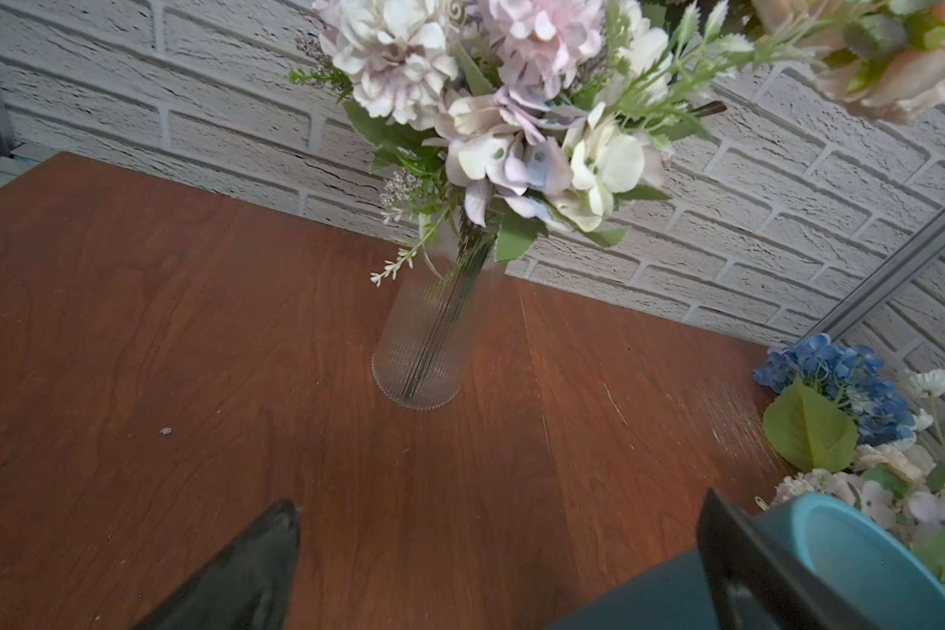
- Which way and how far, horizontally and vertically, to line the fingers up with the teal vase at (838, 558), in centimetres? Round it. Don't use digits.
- right by thirteen centimetres, down by seven centimetres
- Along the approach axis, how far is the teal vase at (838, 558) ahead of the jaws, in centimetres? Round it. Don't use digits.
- three centimetres
